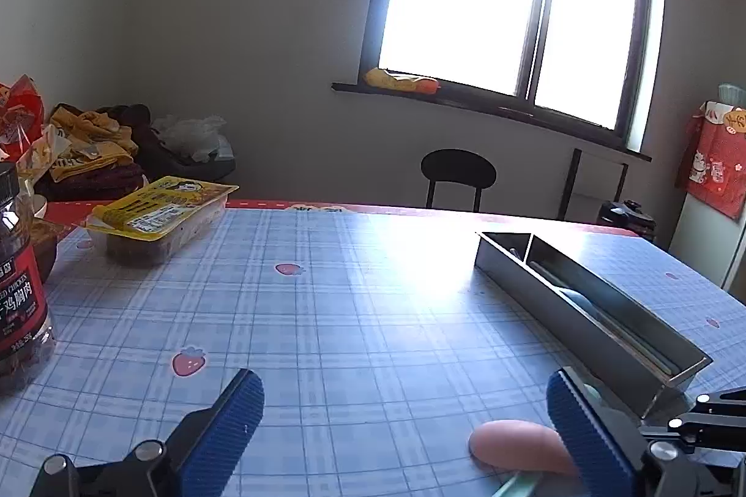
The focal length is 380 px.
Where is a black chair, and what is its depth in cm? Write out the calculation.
Position in the image: (459, 175)
Edges: (424, 177), (494, 183)
Size in the image = sqrt((494 - 424)^2 + (183 - 177)^2) = 70 px
Real size ≈ 23.1 cm
Distance from the camera = focal length * real size / size in the image = 380 * 23.1 / 70 = 125.4 cm
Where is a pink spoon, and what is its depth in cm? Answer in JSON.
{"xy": [514, 446], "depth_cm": 18.8}
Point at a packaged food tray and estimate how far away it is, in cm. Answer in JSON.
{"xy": [162, 221], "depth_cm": 32.0}
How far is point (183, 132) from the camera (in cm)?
83.8
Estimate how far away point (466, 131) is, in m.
1.315
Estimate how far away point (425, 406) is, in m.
0.231
